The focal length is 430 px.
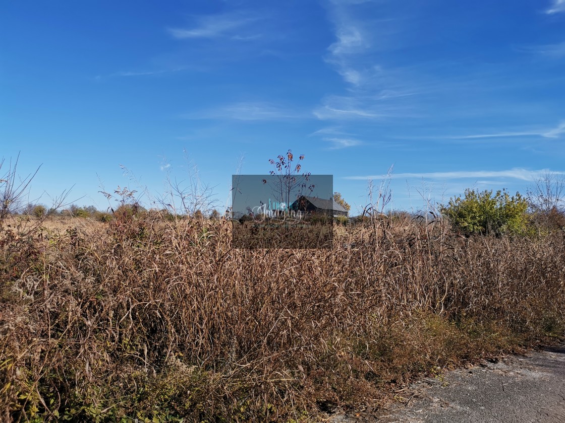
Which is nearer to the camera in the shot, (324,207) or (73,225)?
(73,225)

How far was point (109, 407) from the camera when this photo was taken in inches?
128

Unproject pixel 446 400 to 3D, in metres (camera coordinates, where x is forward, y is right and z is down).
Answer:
(4.31, 1.63, 1.88)

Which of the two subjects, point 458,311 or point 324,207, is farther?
point 324,207

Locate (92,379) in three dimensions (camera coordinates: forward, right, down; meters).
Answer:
(3.37, -1.48, 1.31)

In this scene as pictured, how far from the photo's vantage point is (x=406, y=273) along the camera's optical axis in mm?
6258

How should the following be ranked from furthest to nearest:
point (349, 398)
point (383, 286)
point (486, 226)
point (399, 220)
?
point (486, 226) → point (399, 220) → point (383, 286) → point (349, 398)

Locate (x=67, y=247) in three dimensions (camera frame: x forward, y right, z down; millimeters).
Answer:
(5004, -2481, 417)

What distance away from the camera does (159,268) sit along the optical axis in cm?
429

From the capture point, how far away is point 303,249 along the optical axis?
18.7 ft

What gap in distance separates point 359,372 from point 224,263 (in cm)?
179

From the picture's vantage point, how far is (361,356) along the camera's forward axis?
4750mm

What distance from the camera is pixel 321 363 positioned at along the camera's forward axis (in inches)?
168

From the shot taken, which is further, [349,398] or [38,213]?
[38,213]

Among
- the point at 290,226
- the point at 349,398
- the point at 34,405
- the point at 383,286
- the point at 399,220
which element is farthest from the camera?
the point at 399,220

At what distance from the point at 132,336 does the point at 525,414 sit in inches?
149

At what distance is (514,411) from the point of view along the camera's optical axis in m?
4.12

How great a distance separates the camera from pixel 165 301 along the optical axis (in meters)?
4.02

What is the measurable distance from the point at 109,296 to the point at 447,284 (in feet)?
15.9

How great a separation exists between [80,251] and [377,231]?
3.96 m

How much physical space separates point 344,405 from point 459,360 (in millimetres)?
2116

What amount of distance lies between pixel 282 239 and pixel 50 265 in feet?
9.13

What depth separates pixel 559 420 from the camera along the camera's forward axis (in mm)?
3961
